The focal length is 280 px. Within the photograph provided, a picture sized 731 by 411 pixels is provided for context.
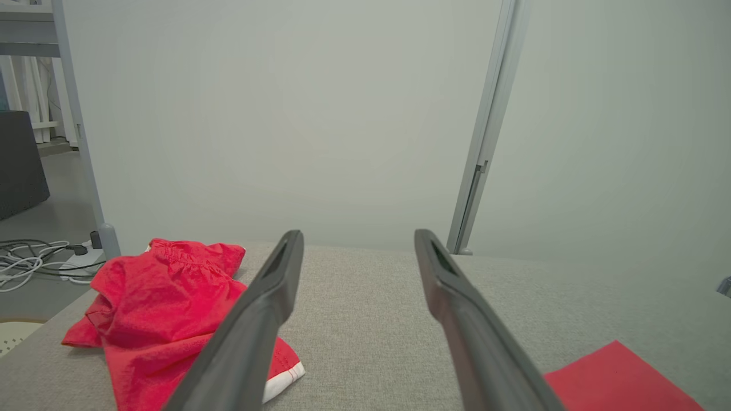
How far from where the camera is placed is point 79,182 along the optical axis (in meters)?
1.78

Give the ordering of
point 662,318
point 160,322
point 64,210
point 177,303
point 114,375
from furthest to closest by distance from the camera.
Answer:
point 64,210 > point 662,318 > point 177,303 > point 160,322 > point 114,375

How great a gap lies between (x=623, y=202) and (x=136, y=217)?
1366 millimetres

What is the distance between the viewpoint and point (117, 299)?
0.22 m

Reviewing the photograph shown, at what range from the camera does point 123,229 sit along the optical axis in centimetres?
75.4

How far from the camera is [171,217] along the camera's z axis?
2.451 feet

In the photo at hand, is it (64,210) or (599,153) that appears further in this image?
(64,210)

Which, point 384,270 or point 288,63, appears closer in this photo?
point 384,270

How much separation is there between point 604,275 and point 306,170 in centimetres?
65.8

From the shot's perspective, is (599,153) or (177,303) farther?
(599,153)

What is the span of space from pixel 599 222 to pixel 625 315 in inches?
22.44

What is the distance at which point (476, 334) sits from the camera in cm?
6.4

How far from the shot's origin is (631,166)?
764mm

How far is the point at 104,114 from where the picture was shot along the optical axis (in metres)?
0.65

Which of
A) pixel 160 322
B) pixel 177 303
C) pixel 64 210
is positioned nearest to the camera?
pixel 160 322

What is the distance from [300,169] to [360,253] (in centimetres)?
33.8

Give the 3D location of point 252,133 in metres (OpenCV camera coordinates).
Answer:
(-0.277, -0.163, 0.687)

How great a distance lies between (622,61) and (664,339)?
675 mm

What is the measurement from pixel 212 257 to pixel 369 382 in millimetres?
222

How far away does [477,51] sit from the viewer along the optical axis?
655 millimetres

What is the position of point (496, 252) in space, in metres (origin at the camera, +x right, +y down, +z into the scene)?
(0.391, 0.155, 0.850)

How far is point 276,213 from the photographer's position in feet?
2.49

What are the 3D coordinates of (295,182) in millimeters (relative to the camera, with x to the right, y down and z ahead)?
(-183, -45, 734)
